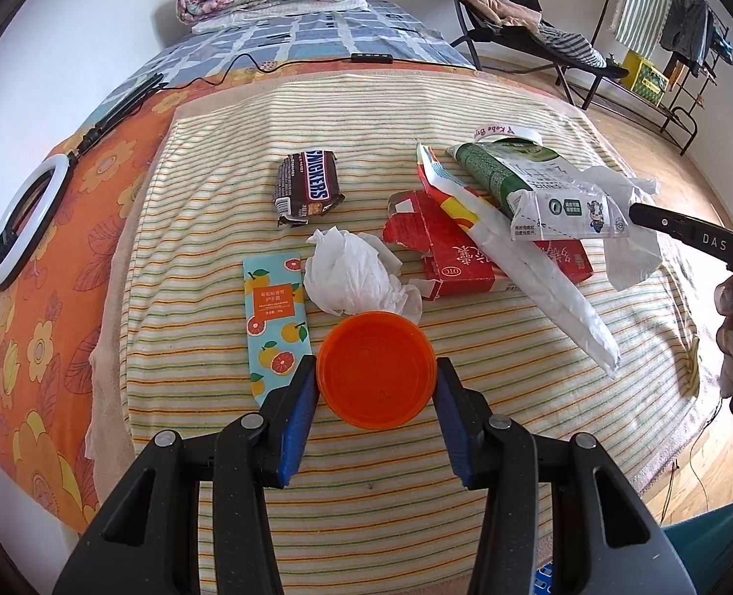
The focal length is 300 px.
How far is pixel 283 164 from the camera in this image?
0.705 ft

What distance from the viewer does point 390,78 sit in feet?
0.987

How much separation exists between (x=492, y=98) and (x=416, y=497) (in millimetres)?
429

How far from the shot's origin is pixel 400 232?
0.583 ft

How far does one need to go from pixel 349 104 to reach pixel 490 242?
221 mm

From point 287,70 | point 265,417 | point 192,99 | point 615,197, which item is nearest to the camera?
point 265,417

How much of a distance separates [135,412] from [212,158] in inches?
8.81

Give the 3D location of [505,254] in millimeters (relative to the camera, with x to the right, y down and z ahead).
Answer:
(82, -25, 163)

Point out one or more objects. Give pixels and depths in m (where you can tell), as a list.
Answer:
- fruit-print hand cream tube (275, 322): 0.161 m
- torn red carton (450, 257): 0.170 m
- long white wrapper (544, 281): 0.157 m
- crumpled white tissue (350, 274): 0.152 m
- orange plastic lid (377, 367): 0.116 m
- ring light (25, 225)

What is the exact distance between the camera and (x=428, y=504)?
0.132 metres

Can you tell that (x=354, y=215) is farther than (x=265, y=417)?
Yes

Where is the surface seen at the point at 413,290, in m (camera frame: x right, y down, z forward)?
(0.027, -0.004, 0.170)

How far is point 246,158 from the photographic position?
8.96 inches

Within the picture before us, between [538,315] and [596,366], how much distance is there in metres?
0.062

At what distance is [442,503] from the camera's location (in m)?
0.132

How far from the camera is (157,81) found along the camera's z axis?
0.340 meters

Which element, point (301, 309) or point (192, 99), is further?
point (192, 99)

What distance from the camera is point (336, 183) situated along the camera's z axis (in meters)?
0.197
